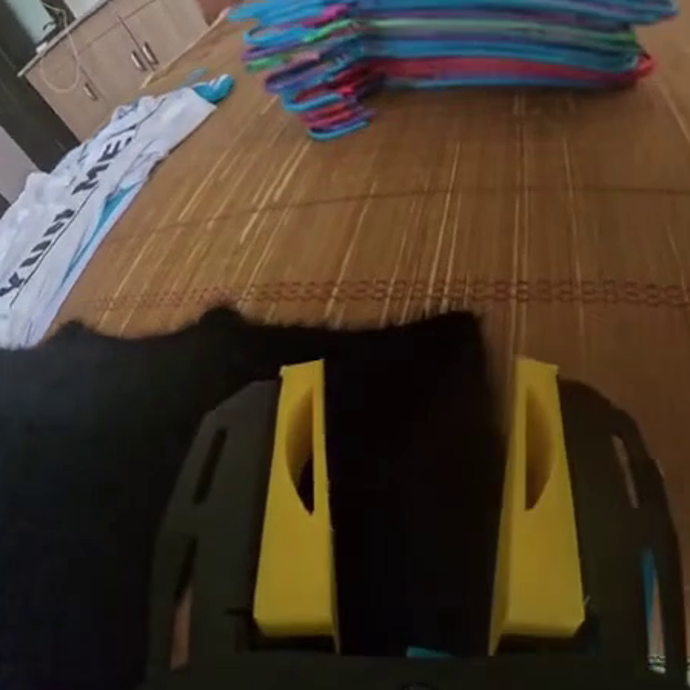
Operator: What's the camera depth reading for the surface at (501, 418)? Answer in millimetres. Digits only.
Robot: 189
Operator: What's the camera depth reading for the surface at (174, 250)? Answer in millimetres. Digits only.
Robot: 388
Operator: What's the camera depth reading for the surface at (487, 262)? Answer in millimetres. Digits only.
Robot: 244
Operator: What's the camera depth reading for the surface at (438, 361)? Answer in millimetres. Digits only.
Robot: 216
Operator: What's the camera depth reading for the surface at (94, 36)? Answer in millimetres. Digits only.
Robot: 1445
